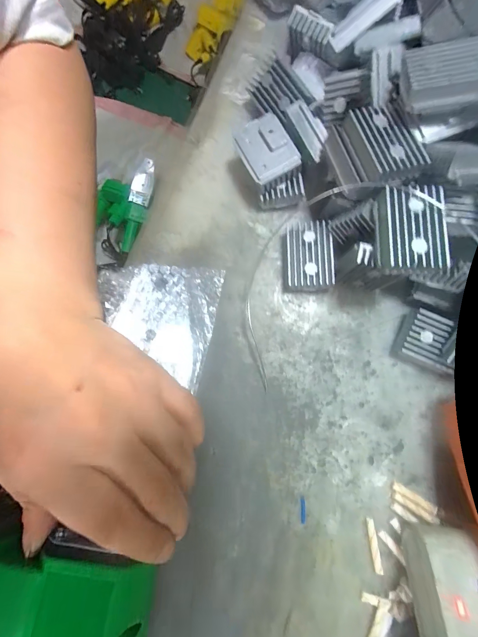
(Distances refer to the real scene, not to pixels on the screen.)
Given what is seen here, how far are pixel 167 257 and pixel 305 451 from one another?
16.3 centimetres

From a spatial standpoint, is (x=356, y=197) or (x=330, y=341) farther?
(x=330, y=341)

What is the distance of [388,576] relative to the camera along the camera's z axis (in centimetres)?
17.4

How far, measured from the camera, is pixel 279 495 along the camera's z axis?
0.182 m

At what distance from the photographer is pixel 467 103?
0.486ft

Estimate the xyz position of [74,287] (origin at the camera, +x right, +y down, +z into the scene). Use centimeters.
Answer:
(-9.3, -1.8, 16.3)

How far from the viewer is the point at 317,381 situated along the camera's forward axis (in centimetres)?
19.4

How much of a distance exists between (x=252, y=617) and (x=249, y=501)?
0.200 feet

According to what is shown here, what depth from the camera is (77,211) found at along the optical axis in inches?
6.94

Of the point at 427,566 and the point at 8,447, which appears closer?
the point at 8,447

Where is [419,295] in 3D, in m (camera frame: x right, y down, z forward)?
(0.121, -0.015, 0.193)

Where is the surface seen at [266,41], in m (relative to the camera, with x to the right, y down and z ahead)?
(0.023, -0.231, 0.240)

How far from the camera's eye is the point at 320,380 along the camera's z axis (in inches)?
7.66

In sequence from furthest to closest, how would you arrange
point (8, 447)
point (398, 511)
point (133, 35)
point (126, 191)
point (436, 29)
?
point (133, 35), point (126, 191), point (398, 511), point (436, 29), point (8, 447)

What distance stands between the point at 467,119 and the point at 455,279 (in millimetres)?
87

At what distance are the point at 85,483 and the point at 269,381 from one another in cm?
11.6

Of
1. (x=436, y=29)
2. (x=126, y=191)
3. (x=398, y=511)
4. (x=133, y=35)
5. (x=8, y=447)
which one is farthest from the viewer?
(x=133, y=35)

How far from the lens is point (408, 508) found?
0.179m

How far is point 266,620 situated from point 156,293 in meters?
0.207

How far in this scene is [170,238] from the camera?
0.689 feet

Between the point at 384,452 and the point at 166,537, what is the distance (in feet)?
0.458

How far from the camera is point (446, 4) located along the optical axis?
139mm

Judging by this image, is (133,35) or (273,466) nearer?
(273,466)
